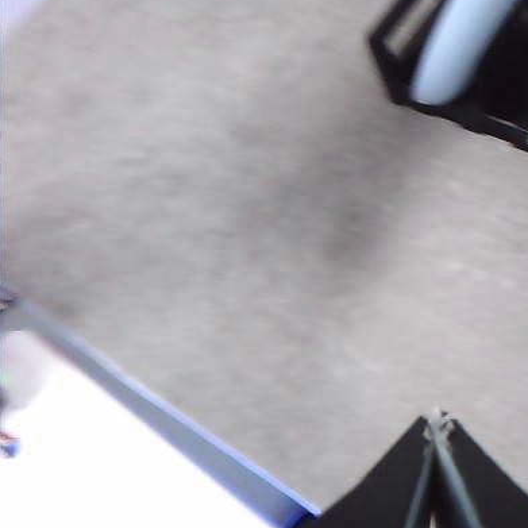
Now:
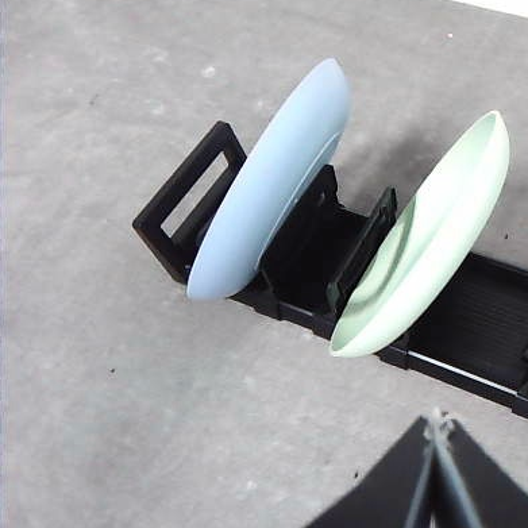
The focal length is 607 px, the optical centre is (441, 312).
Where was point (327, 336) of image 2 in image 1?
[525, 148]
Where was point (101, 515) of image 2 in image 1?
[339, 281]
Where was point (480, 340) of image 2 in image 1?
out of view
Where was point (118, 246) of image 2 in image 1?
[344, 72]
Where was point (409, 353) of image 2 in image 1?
out of view
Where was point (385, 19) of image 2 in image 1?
out of view
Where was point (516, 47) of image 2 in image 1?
out of view
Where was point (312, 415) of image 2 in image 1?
[509, 213]
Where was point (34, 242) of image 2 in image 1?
[277, 70]
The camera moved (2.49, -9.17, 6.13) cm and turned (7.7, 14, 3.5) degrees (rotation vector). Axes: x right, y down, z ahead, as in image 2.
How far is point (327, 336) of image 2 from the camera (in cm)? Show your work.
Match in image 1: (525, 148)
Lens distortion: small
Without the rotation = (525, 148) rotated by (-7.7, -14, -3.5) degrees = (368, 233)
Disparity in y = 233 − 336 = -103 px
Pixels from centre = 233 − 312 = -79 px
Depth = (focal length × move down − pixels from centre × move ahead) / disparity = (607 × (-9.17) − (-79) × 6.13) / (-103) = (-5566.19 − (-484.27)) / (-103) = -5081.92 / (-103) = 49.3 cm
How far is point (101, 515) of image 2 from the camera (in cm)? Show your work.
Match in image 1: (339, 281)
Lens distortion: small
Without the rotation = (339, 281) rotated by (-7.7, -14, -3.5) degrees = (177, 375)
Disparity in y = 375 − 515 = -140 px
Pixels from centre = 375 − 312 = 63 px
Depth = (focal length × move down − pixels from centre × move ahead) / disparity = (607 × (-9.17) − 63 × 6.13) / (-140) = (-5566.19 − 386.19) / (-140) = -5952.38 / (-140) = 42.5 cm
